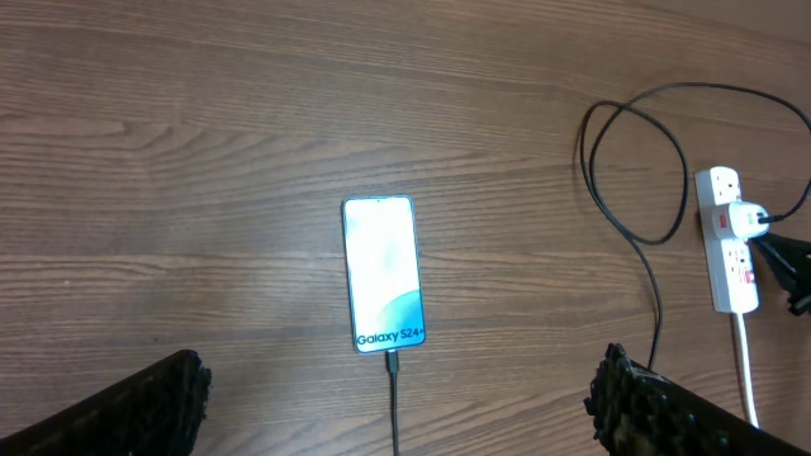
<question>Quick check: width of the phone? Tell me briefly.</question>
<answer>Looks like 72 millimetres.</answer>
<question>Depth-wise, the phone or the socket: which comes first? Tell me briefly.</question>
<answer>Closer: the phone</answer>
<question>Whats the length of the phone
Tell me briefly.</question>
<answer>Roughly 157 millimetres.</answer>
